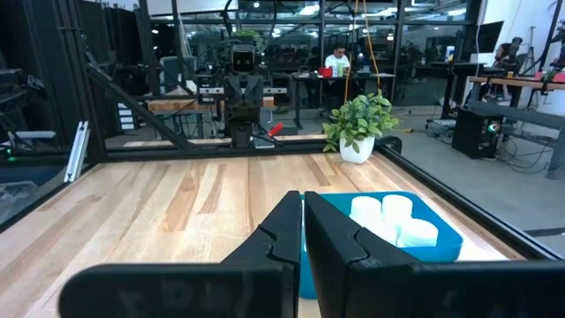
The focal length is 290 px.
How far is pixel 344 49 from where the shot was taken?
424.6 cm

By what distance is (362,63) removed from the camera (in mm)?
4267

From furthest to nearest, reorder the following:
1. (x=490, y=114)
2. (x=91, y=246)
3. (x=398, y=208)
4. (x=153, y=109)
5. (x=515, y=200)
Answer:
1. (x=490, y=114)
2. (x=515, y=200)
3. (x=153, y=109)
4. (x=91, y=246)
5. (x=398, y=208)

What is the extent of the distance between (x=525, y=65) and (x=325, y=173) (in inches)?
153.39

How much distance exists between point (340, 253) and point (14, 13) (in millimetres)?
2869

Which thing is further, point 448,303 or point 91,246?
point 91,246

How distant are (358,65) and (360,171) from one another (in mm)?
3975

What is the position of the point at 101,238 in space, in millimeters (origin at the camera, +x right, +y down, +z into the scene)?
(-267, 121, 422)

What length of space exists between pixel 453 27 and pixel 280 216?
534.3 centimetres

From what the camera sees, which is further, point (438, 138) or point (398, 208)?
point (438, 138)

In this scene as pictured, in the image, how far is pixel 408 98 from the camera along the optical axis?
467.8cm

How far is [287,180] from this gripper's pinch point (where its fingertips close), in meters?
0.507

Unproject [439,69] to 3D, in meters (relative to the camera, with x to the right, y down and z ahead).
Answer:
(2.323, -1.281, 4.194)

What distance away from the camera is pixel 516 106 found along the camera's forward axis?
317.3 centimetres

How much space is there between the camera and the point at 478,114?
10.121 ft

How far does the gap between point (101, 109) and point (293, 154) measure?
0.499 metres

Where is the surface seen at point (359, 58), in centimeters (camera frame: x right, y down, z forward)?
(116.6, -145.1, 425.8)

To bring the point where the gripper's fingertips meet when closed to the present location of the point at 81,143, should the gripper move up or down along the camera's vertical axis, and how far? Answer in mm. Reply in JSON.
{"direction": "up", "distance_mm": 48}

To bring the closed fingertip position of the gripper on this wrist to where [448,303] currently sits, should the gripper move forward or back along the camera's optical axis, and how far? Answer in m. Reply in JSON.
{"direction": "back", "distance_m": 0.073}

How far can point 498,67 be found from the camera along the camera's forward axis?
3303 mm

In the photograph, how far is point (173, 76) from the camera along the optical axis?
99.74 inches

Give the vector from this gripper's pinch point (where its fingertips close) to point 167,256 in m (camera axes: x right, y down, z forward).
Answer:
(-0.163, 0.115, 0.273)

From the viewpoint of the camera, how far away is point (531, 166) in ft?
9.634

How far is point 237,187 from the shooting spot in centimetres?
58.4

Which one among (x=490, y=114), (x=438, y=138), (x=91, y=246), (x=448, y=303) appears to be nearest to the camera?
(x=448, y=303)

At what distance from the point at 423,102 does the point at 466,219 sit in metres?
4.824

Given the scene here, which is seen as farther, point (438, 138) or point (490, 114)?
point (438, 138)
